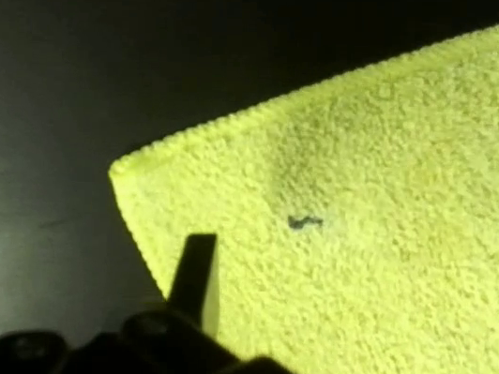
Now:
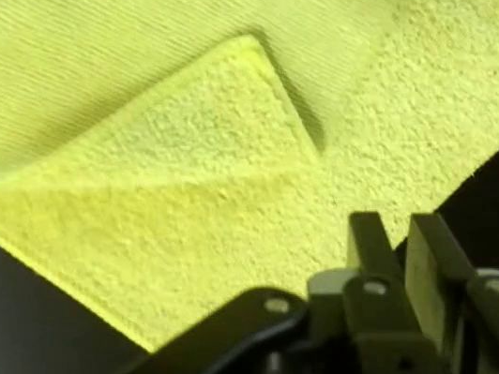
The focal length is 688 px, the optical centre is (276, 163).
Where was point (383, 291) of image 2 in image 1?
on the gripper
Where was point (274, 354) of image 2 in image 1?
on the gripper
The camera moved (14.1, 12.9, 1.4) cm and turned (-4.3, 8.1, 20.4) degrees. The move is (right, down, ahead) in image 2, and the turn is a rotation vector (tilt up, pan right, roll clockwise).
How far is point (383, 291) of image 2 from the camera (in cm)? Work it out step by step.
Same point in image 1: it moves with the camera, so can't triangulate
Estimated depth ≈ 12.6 cm
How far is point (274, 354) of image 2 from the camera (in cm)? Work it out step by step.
Same point in image 1: it moves with the camera, so can't triangulate
Estimated depth ≈ 11.1 cm
